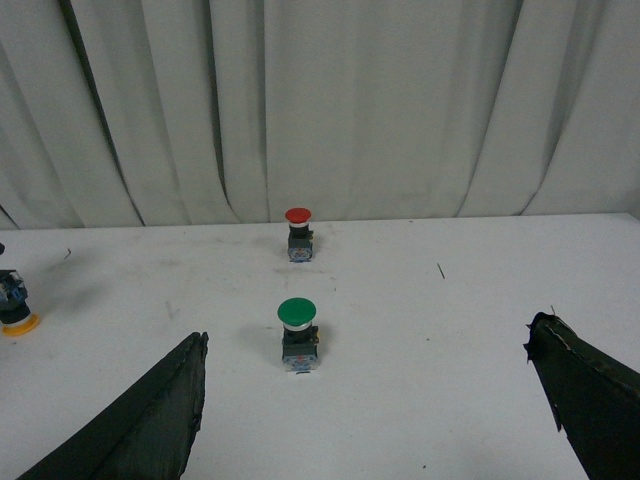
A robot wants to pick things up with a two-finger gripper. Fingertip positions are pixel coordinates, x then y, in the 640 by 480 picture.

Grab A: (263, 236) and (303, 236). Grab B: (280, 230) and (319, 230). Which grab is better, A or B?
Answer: B

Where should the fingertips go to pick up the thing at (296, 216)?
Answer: [[279, 232], [319, 232]]

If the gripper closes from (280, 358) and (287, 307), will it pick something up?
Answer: Yes

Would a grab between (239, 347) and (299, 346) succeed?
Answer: No

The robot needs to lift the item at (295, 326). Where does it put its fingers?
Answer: [[269, 331], [326, 331]]

